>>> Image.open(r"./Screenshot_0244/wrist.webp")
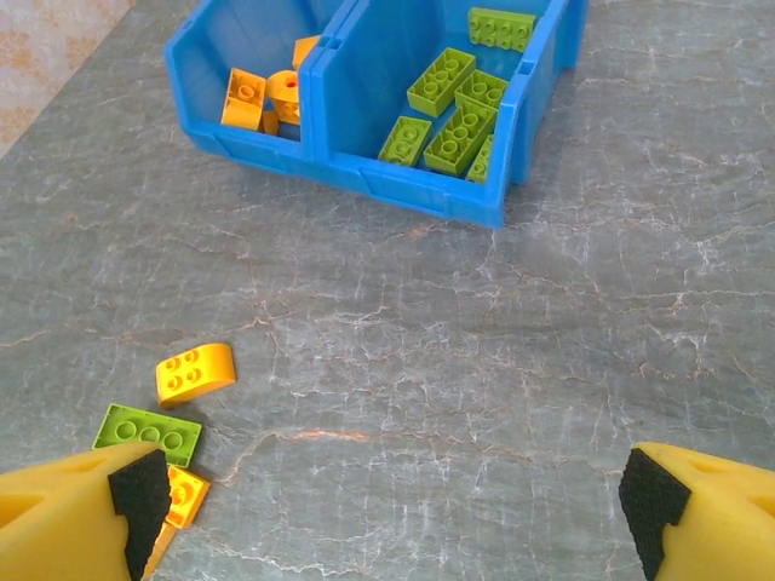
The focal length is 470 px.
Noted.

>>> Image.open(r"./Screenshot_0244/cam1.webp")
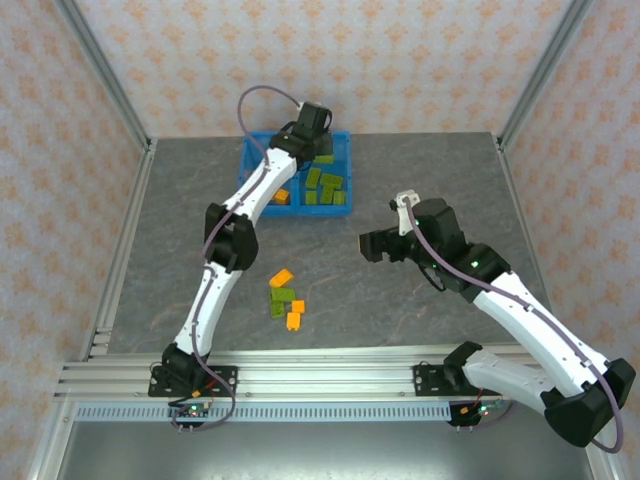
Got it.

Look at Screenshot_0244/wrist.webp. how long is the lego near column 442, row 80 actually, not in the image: 7.1 centimetres
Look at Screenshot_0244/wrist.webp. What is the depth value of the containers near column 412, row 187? 35.5 centimetres
